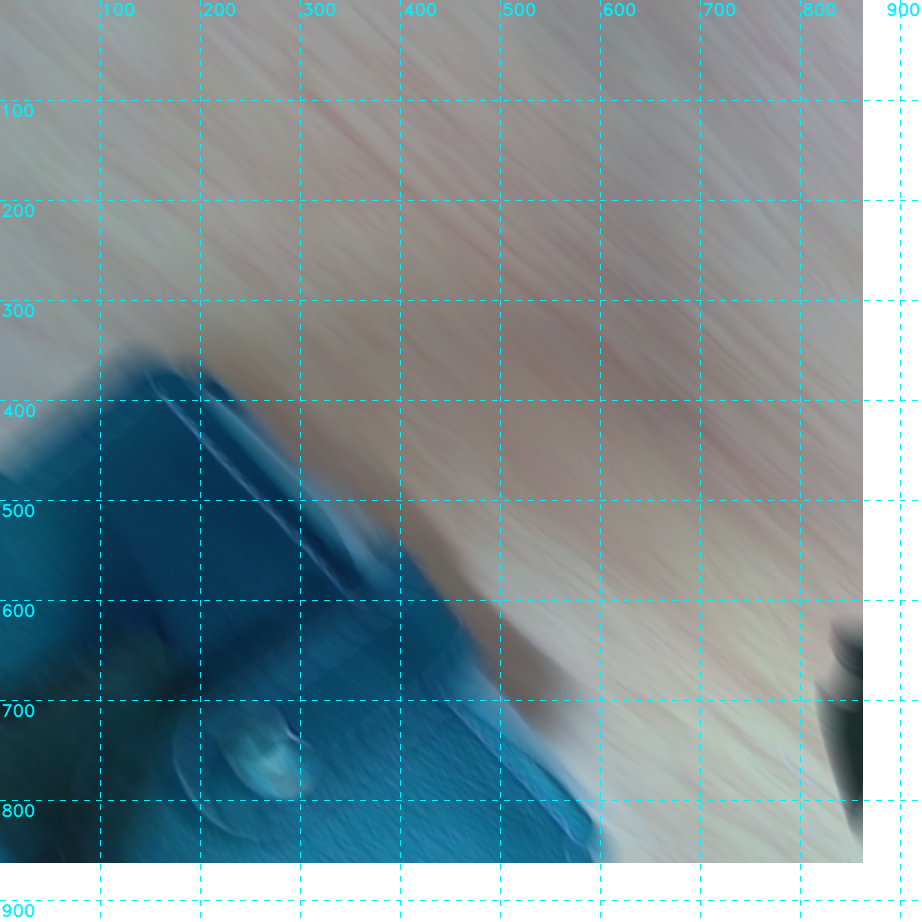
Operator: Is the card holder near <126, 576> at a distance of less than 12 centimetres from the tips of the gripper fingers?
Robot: Yes.
